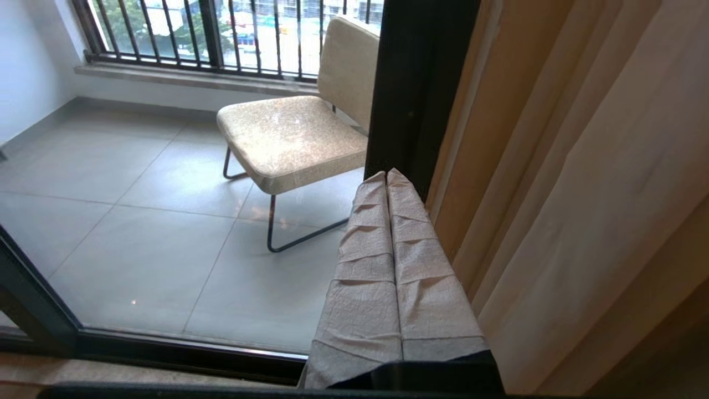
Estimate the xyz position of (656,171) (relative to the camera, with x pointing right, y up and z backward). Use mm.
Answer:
(198, 24, -237)

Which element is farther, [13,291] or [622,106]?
[13,291]

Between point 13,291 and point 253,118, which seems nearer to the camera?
point 13,291

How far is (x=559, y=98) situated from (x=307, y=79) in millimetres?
1745

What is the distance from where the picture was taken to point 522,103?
38.9cm

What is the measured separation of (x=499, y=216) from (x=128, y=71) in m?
2.295

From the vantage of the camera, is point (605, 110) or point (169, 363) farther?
point (169, 363)

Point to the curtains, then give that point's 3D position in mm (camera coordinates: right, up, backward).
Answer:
(581, 183), at (190, 20, -303)

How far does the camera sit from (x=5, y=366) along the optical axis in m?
1.048

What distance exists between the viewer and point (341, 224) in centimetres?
152.5

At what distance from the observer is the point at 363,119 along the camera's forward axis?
4.607ft

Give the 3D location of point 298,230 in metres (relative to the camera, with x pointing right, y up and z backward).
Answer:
(-0.257, -0.102, -1.503)

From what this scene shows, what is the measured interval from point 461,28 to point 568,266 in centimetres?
29.8

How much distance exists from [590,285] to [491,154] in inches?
7.39

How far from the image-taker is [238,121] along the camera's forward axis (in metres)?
1.437

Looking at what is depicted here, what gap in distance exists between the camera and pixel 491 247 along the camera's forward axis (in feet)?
1.614

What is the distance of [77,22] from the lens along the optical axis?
1.887 m

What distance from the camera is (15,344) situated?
1.065 m
